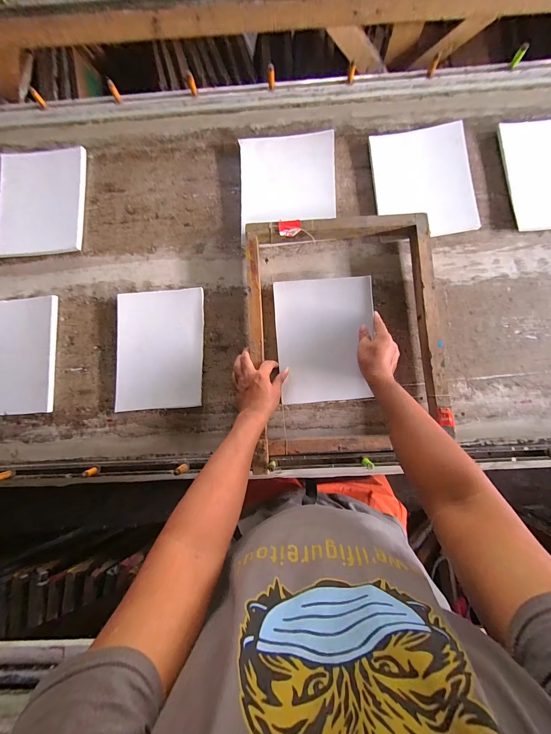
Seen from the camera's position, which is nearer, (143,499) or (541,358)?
(541,358)

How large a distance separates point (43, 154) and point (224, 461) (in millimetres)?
858

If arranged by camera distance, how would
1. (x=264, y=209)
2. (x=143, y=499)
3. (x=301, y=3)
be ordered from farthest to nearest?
(x=143, y=499) → (x=301, y=3) → (x=264, y=209)

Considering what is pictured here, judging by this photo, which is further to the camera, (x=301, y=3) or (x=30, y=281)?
(x=301, y=3)

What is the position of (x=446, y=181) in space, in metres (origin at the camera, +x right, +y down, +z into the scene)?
(0.399, -0.432, 0.660)

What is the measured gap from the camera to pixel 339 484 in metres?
0.660

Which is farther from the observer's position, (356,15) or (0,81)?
(0,81)

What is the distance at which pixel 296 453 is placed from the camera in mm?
572

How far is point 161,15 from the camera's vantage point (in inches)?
31.06

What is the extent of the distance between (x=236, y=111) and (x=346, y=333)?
0.602 metres

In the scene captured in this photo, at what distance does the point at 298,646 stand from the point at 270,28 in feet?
4.502

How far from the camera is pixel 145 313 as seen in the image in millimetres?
627

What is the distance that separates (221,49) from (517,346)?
1462 mm

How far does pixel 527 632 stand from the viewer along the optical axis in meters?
0.218

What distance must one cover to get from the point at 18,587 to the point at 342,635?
4.267 feet

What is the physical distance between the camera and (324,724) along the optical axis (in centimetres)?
19.4

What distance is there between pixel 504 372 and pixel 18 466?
1066mm

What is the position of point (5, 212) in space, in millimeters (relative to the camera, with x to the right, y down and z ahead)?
(-648, -372, 679)

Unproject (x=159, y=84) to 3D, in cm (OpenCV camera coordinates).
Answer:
(-45.9, -111.9, 112.0)

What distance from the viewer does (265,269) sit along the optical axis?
660 millimetres

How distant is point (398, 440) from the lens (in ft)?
1.497

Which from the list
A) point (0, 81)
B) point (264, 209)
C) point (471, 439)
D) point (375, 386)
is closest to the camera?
point (375, 386)

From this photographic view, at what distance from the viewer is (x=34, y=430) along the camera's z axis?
0.630 meters
